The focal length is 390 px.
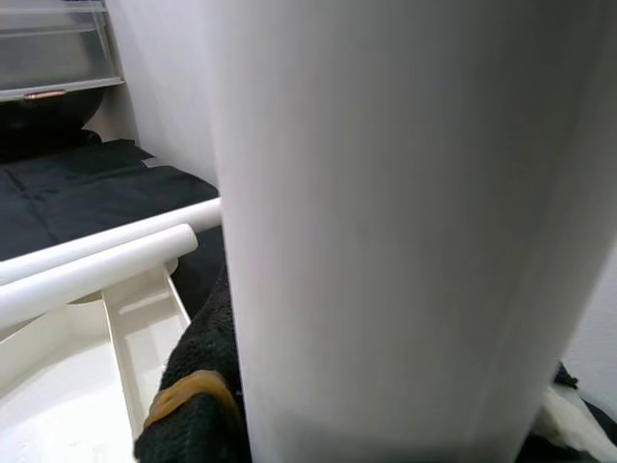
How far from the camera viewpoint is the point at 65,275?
248mm

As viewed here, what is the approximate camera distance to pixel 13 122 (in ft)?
2.397

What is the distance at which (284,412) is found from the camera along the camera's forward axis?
6.2 centimetres

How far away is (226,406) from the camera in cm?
6.6

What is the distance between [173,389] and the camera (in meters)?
0.067

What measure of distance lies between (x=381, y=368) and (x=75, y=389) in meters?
0.244

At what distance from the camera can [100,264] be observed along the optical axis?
25.7 cm

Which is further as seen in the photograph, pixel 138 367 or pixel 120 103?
pixel 120 103

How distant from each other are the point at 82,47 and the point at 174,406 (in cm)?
87.5

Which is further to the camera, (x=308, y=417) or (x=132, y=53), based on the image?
(x=132, y=53)

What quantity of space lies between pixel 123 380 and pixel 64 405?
3.5 cm

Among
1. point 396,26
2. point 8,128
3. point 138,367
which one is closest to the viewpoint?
point 396,26

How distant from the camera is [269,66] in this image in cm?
4.3

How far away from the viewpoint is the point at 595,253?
0.051 metres

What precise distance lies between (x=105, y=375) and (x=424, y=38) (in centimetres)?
26.7

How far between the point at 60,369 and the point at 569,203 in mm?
285

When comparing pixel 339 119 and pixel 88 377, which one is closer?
pixel 339 119

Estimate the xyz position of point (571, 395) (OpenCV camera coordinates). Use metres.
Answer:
(0.046, 0.029, 0.069)

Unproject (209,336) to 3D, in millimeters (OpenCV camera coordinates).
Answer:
(-18, 19, 69)

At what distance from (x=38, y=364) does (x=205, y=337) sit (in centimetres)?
24.0

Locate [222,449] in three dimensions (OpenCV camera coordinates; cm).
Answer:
(-1.4, 3.6, 6.5)

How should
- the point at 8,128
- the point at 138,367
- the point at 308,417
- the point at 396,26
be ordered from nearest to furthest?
the point at 396,26 < the point at 308,417 < the point at 138,367 < the point at 8,128

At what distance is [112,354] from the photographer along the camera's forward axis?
0.253m
